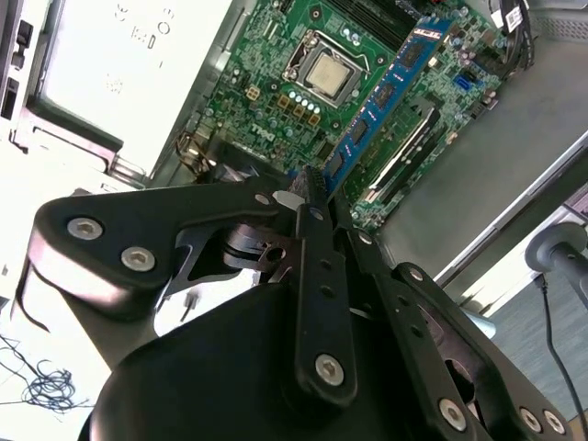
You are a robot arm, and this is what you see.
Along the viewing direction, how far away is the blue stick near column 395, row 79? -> The camera is 149 mm from the blue stick near column 395, row 79.
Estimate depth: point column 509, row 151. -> Its depth is about 317 mm.
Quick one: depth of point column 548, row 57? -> Close to 326 mm.
